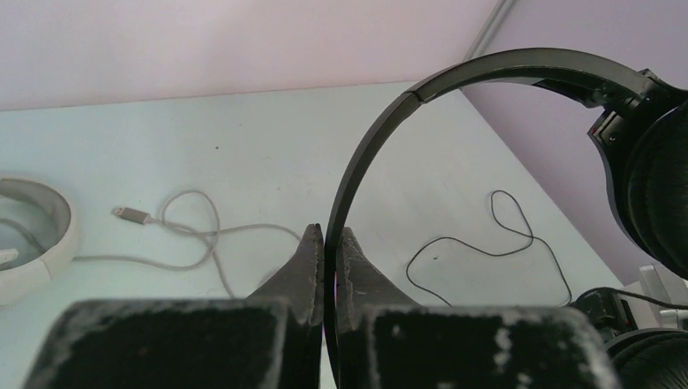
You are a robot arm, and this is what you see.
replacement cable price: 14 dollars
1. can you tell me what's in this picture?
a robot gripper is over a pale table with black headphones close to the camera, a light cable with a usb plug, a thin black cord and a round white object on the left.
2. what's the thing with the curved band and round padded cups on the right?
a pair of headphones
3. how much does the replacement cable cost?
14 dollars
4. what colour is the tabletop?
it's a pale, slightly greenish white.
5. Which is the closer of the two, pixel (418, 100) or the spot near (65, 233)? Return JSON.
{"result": "pixel (418, 100)"}
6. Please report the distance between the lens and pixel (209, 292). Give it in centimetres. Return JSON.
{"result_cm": 51.9}
